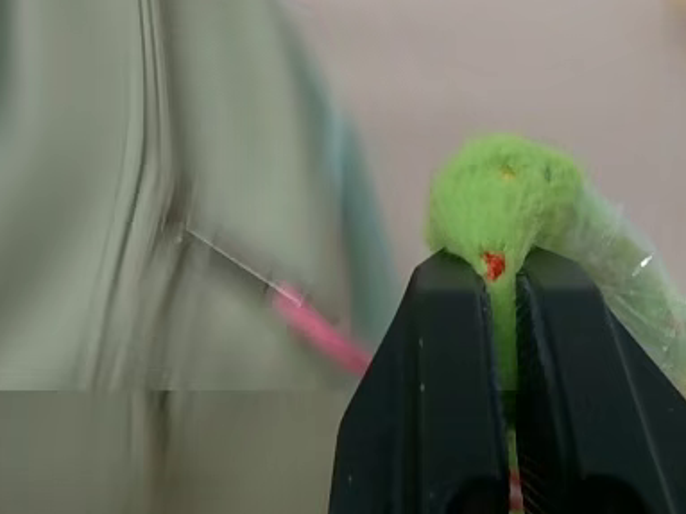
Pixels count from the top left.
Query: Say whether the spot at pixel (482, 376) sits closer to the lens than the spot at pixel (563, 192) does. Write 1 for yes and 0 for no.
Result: 1
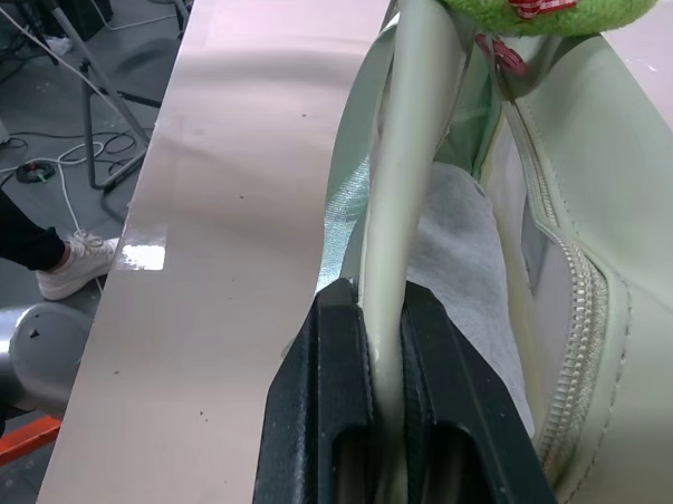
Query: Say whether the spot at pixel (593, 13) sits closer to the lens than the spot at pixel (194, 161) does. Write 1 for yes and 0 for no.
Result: 1
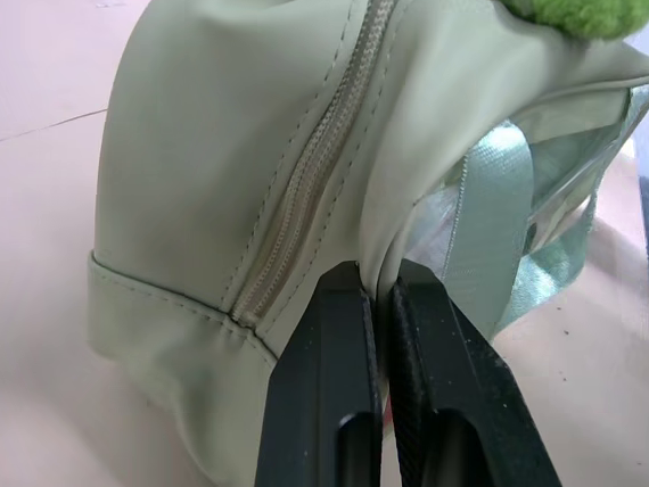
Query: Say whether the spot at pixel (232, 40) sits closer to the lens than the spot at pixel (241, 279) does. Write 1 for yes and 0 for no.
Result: 1
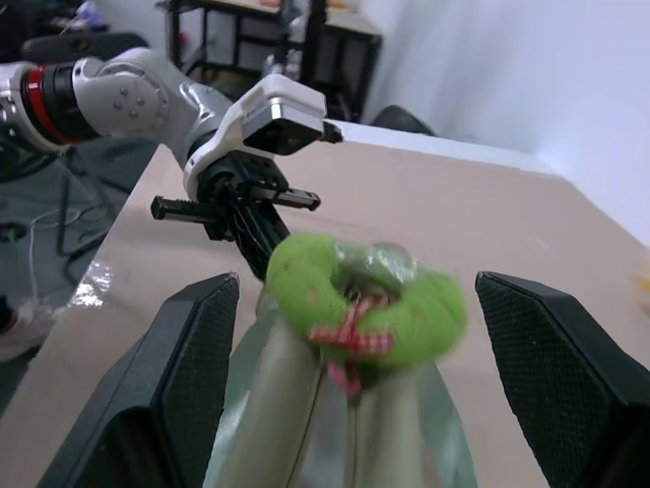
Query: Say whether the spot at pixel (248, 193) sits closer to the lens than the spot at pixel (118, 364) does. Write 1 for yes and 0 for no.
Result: 0
